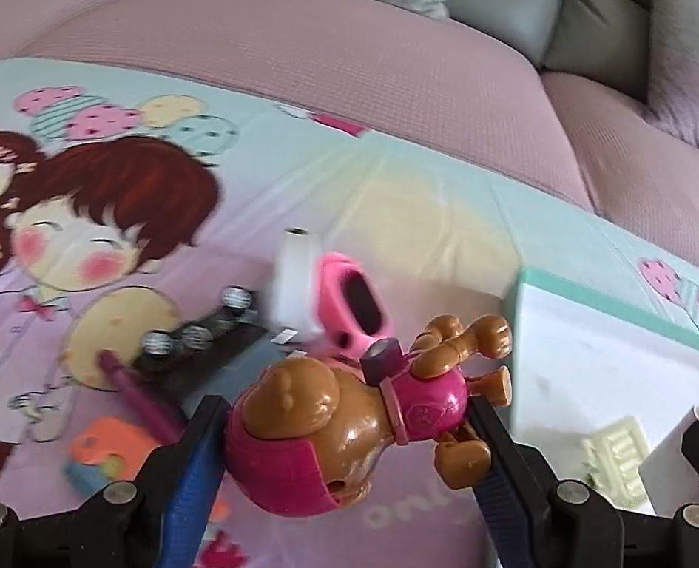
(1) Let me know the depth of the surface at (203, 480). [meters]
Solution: Roughly 0.087 m.
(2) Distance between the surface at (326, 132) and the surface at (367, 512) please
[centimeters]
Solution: That's roughly 29.3 cm.
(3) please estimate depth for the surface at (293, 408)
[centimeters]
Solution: Depth: 9.0 cm.
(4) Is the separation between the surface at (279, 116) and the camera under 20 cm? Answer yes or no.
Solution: no
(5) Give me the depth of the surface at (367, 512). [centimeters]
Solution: It's 19.0 cm away.
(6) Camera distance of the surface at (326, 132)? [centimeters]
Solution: It's 36.7 cm away.
